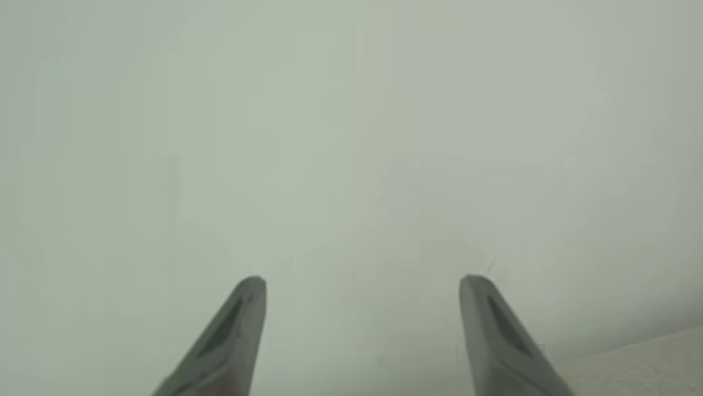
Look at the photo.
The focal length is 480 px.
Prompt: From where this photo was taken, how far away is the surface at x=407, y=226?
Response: About 408 millimetres

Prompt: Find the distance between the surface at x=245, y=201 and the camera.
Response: About 367 millimetres

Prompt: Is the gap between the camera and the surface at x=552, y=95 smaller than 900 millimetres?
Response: Yes

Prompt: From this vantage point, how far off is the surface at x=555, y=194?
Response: About 437 millimetres

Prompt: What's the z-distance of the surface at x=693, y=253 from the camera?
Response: About 507 millimetres

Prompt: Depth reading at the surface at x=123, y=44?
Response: About 320 millimetres

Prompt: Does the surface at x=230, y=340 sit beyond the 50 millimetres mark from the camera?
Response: Yes

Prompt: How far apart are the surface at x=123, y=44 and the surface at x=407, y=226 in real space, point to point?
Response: About 241 millimetres

